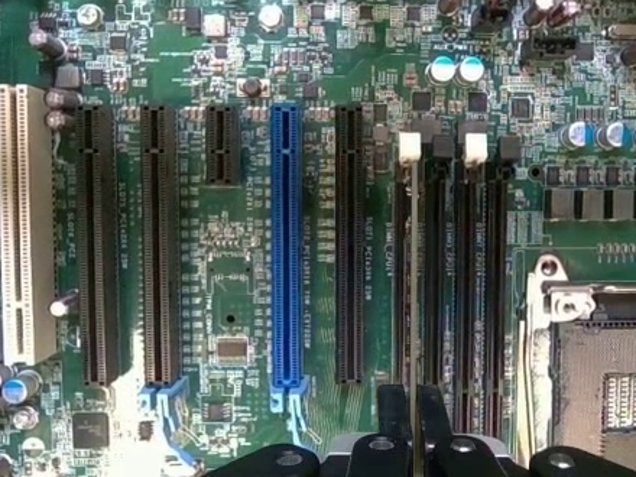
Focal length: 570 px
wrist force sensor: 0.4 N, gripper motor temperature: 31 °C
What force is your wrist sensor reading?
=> 0.4 N
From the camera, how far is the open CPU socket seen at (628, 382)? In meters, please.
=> 0.188
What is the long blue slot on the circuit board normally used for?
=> It is used to plug in an expansion card, such as a graphics card.
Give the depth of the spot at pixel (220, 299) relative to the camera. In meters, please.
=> 0.194
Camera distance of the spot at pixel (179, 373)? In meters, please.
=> 0.196
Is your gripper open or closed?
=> Nearly closed
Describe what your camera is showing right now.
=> The tips of a black gripper are over a green computer motherboard with black, blue and cream-coloured expansion slots, memory slots with white latches, and a processor socket at the right edge.
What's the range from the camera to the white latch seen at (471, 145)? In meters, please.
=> 0.169
